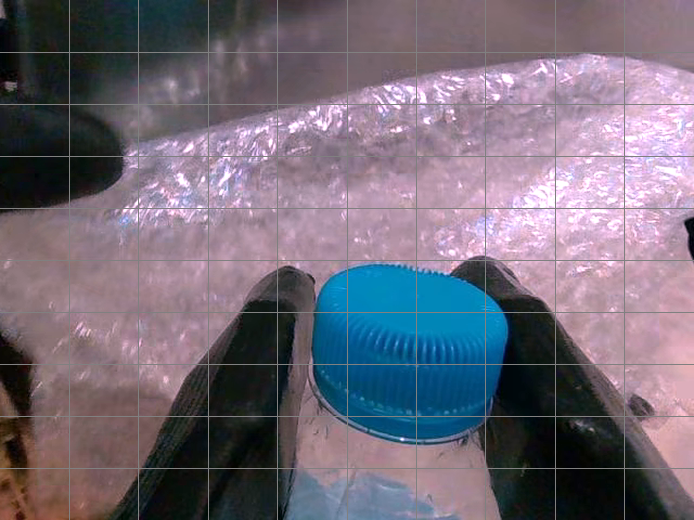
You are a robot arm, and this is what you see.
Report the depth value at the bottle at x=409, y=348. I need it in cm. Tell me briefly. Maybe 6.2 cm.
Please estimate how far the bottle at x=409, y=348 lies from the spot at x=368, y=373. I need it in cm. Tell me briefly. About 0.8 cm, straight-line.
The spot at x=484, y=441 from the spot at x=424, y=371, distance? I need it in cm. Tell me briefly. Just about 2.3 cm.
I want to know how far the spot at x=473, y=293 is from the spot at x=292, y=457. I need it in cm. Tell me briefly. It's about 4.0 cm.
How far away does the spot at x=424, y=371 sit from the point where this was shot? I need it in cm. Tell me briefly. Approximately 6.2 cm.
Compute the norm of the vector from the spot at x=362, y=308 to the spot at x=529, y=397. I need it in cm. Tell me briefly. approx 2.7 cm
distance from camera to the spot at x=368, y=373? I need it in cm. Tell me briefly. It's roughly 6.5 cm from the lens.
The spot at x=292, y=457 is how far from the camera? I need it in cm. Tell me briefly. It's 7.1 cm away.
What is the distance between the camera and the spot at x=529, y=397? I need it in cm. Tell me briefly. Close to 6.1 cm.
